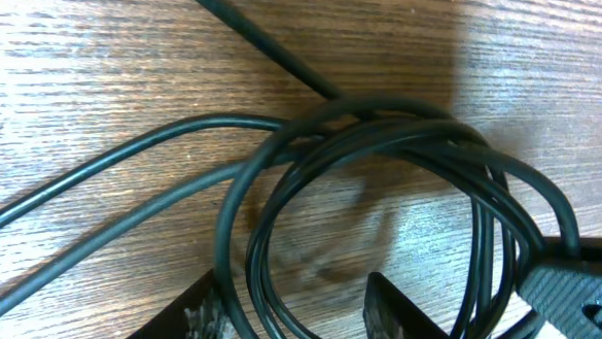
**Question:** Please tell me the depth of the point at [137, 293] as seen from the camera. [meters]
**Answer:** about 0.095 m

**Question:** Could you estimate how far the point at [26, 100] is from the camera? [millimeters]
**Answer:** about 70 mm

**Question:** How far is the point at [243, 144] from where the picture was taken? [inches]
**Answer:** about 3.6 in

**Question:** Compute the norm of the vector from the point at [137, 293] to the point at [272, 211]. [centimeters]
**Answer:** about 4.6 cm

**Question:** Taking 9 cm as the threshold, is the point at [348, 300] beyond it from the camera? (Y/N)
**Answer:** Y

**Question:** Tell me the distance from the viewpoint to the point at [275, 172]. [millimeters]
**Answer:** about 97 mm

